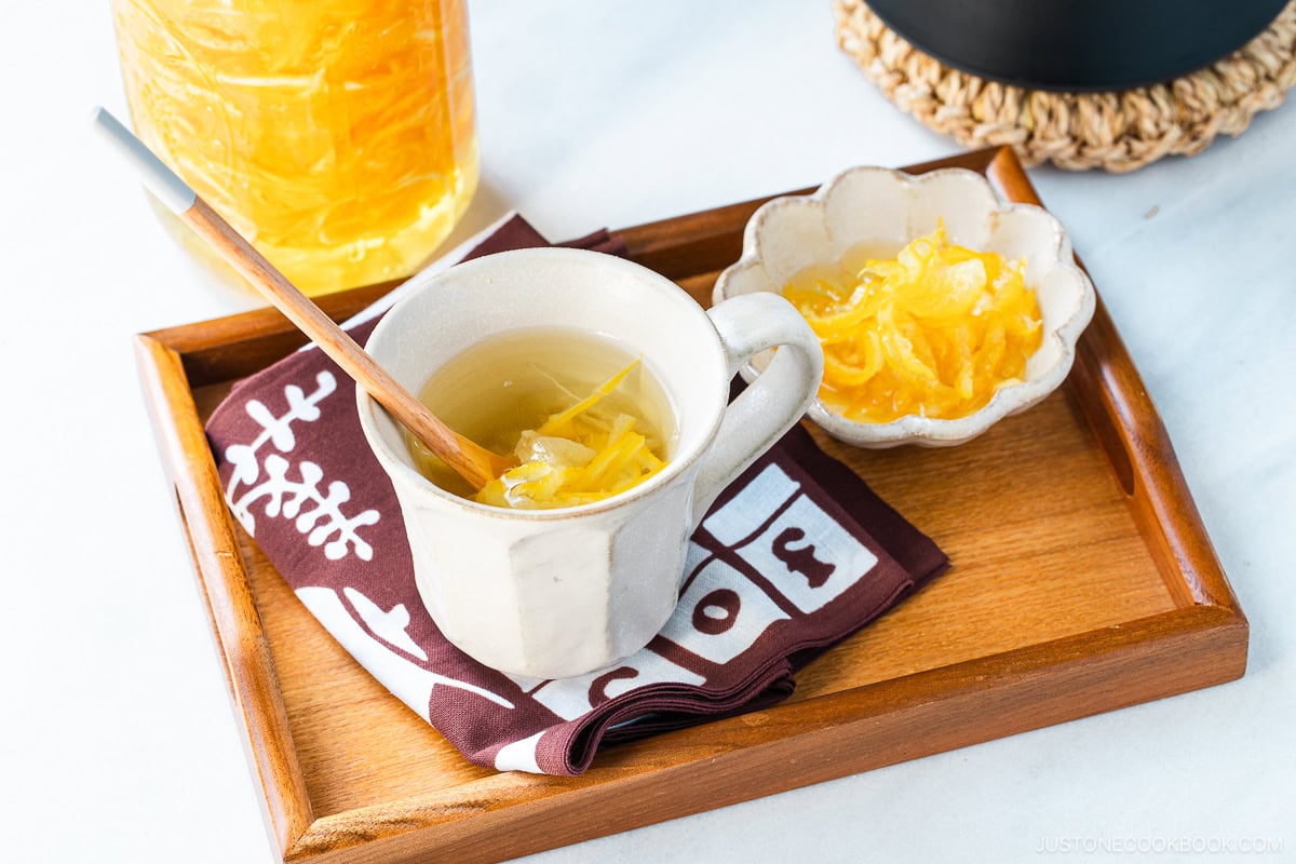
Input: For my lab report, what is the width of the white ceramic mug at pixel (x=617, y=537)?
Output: 85 millimetres
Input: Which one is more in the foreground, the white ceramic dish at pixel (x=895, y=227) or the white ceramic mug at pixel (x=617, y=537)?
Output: The white ceramic mug
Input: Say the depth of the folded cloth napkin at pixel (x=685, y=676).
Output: 536 millimetres
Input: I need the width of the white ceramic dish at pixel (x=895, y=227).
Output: 97 millimetres
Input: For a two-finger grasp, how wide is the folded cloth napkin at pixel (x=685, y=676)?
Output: 133 millimetres
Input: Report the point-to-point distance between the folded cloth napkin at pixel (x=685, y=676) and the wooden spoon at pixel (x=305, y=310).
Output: 129 millimetres
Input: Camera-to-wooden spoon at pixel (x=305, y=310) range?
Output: 485 millimetres
